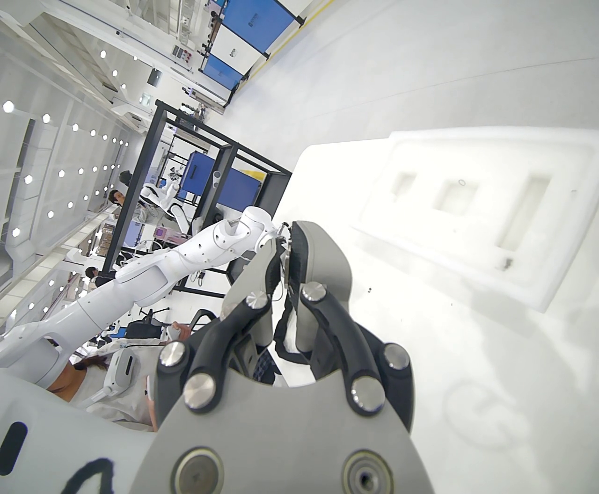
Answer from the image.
Can you tell me which is farther away, the spot at pixel (306, 152) or the white foam tray at (491, 153)? Reply in plain English. Between the spot at pixel (306, 152) and the white foam tray at (491, 153), the object deeper in the scene is the spot at pixel (306, 152).
Can you tell me which is farther away, the spot at pixel (90, 105) or the white worktop at (468, 375)? Reply in plain English. Between the spot at pixel (90, 105) and the white worktop at (468, 375), the object deeper in the scene is the spot at pixel (90, 105).
Can you tell me which is farther away, the spot at pixel (144, 56) or the spot at pixel (359, 21)? Reply in plain English. Between the spot at pixel (144, 56) and the spot at pixel (359, 21), the object deeper in the scene is the spot at pixel (144, 56).
Can you tell me which is farther away, the spot at pixel (512, 227) or the spot at pixel (224, 247)? Reply in plain English. Between the spot at pixel (512, 227) and the spot at pixel (224, 247), the object deeper in the scene is the spot at pixel (224, 247).
